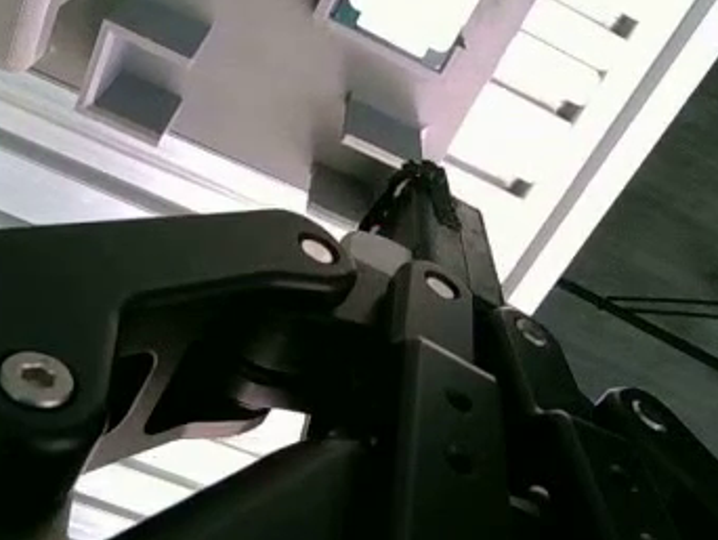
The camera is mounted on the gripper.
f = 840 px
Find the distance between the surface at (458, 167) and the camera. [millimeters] About 368 mm.
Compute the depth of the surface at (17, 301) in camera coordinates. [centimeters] About 8.4 cm.
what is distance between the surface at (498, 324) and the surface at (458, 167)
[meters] About 0.246 m.
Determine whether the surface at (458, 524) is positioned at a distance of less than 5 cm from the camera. No.
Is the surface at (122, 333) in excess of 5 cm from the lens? Yes.
